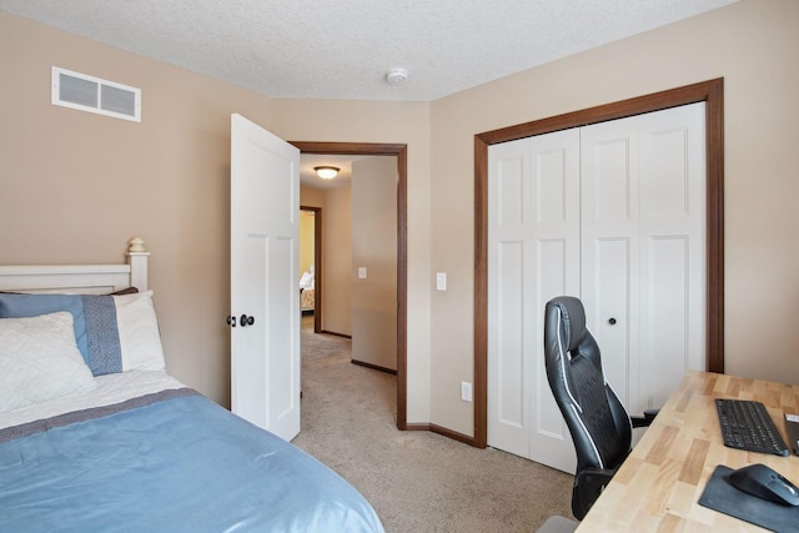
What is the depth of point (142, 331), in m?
1.810
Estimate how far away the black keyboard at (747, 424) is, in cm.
110.4
